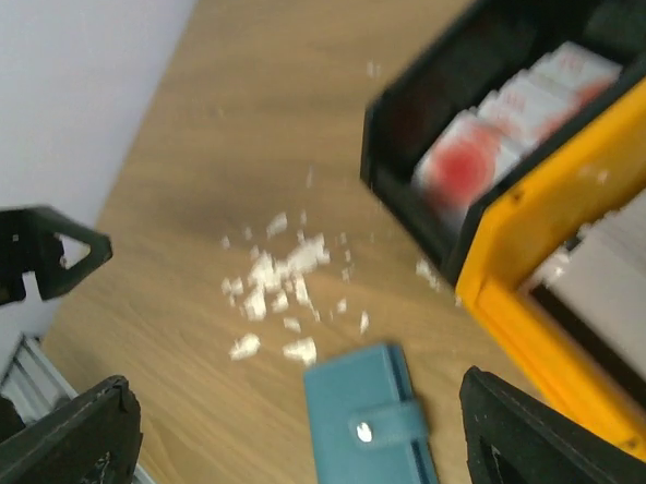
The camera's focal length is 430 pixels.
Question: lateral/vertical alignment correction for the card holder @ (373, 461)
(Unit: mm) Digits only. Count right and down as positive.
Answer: 46, 162

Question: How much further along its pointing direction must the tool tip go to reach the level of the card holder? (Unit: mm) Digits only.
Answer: 107

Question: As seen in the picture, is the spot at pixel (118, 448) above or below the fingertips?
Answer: below

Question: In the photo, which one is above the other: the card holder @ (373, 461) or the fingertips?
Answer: the fingertips

